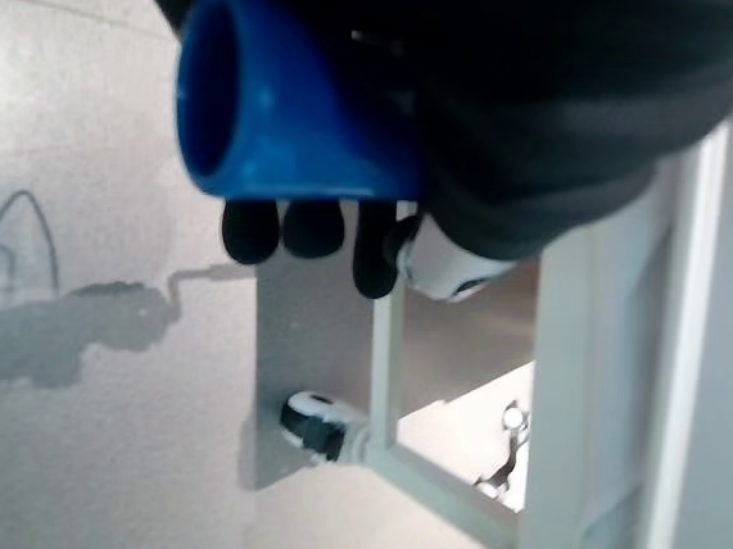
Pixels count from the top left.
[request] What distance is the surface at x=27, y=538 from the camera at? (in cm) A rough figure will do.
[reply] 41 centimetres
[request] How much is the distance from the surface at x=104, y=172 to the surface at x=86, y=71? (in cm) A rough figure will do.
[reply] 11 centimetres
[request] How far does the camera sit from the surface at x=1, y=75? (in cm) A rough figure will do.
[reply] 41 centimetres
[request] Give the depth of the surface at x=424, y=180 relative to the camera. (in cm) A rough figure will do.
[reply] 9 centimetres
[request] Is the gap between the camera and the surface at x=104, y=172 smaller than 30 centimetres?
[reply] no
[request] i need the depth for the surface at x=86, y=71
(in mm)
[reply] 460 millimetres
